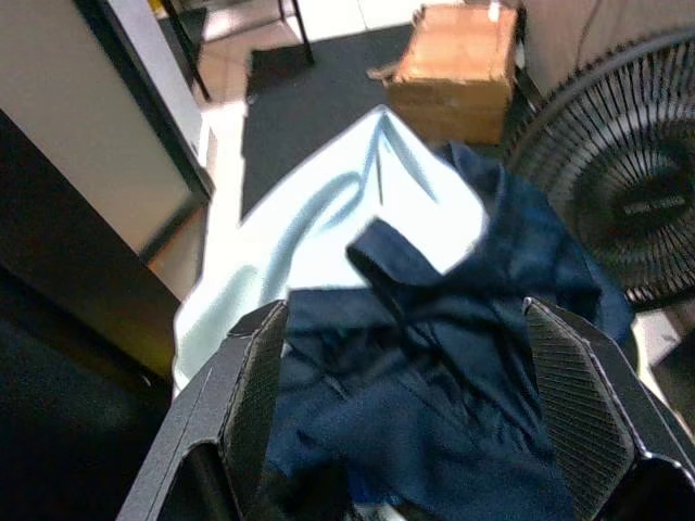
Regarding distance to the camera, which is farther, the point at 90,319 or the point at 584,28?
the point at 584,28

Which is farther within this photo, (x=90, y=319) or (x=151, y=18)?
(x=151, y=18)

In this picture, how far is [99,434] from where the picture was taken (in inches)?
11.22

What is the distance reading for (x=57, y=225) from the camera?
295 mm

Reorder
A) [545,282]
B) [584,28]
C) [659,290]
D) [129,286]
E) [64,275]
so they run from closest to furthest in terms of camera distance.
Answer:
[545,282] < [64,275] < [129,286] < [659,290] < [584,28]

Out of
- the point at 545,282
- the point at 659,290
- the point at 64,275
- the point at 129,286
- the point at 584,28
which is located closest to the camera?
the point at 545,282

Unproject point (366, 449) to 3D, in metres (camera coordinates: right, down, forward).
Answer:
(0.008, 0.111, 0.263)

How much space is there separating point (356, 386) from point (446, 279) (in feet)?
0.312

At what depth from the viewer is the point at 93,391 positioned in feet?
0.949

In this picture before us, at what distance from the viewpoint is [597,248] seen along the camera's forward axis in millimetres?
516

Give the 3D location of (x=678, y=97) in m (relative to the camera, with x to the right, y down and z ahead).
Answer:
(0.310, -0.160, 0.422)

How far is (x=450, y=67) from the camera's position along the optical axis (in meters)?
1.087

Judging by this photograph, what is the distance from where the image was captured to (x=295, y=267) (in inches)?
10.58

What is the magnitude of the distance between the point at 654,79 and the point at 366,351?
0.379 metres

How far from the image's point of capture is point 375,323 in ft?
0.864

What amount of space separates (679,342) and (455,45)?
2.770ft

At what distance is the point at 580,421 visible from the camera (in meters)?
0.083

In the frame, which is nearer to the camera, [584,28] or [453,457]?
[453,457]

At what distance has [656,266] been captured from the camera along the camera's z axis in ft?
1.754

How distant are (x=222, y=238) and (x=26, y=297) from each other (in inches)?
34.33

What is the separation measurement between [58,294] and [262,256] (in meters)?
0.135

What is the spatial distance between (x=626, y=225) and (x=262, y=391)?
1.710ft

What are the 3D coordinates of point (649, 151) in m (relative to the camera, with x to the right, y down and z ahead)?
(0.302, -0.115, 0.450)
